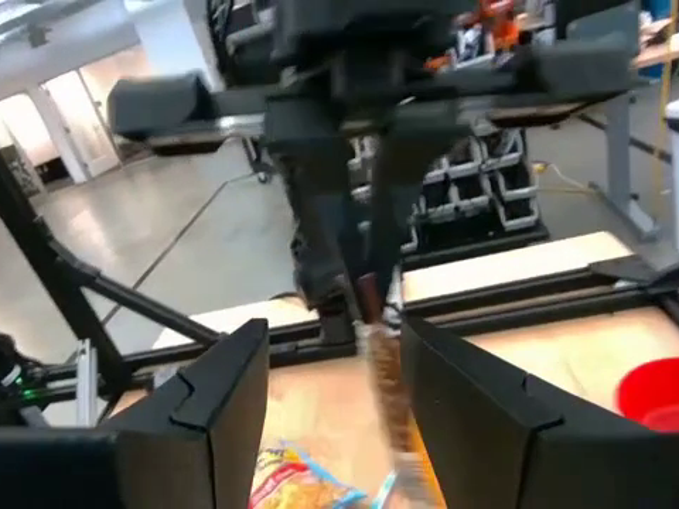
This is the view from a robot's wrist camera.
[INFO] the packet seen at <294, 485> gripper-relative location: Left by 0.6cm, down by 27.9cm, forward by 21.4cm.
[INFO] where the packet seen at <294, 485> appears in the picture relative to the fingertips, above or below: Below.
